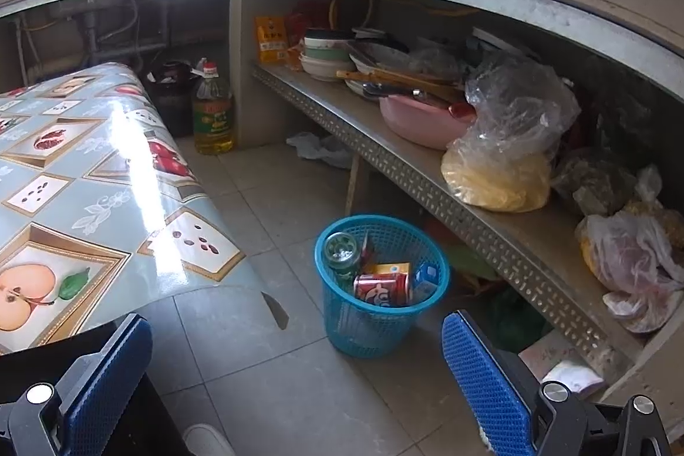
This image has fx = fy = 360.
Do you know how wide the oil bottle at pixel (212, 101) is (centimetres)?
14.5 centimetres.
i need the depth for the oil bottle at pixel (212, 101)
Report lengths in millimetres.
1207 millimetres.
